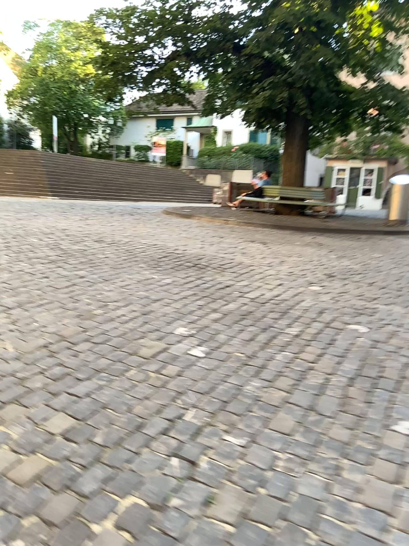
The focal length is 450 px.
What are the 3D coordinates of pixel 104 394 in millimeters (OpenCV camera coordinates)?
(-519, 666, 2373)

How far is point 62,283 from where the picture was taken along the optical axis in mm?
4234

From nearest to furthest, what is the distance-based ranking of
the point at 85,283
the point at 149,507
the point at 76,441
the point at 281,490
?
the point at 149,507 < the point at 281,490 < the point at 76,441 < the point at 85,283

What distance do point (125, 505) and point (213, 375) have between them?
3.70ft

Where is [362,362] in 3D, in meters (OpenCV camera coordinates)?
(1.06, 0.64, 3.04)

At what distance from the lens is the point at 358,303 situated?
441 cm

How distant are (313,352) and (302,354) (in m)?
0.10

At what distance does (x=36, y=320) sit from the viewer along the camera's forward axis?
10.8 ft

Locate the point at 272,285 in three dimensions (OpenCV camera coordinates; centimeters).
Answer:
(73, 20, 477)

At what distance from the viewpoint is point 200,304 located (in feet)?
13.1

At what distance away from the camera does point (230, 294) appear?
4.37 meters

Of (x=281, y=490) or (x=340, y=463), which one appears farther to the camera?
(x=340, y=463)

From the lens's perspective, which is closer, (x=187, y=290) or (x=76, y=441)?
(x=76, y=441)

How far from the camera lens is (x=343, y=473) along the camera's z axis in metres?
1.92

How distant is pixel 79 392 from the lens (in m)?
2.37

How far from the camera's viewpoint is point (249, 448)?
204 centimetres

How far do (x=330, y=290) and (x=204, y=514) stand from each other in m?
3.45

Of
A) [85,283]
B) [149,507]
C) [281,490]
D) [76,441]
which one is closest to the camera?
[149,507]

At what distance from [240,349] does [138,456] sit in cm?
133

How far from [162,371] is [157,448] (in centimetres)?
74

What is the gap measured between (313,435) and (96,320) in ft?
6.09

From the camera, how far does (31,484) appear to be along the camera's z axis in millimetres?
1717

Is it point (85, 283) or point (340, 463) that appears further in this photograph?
point (85, 283)
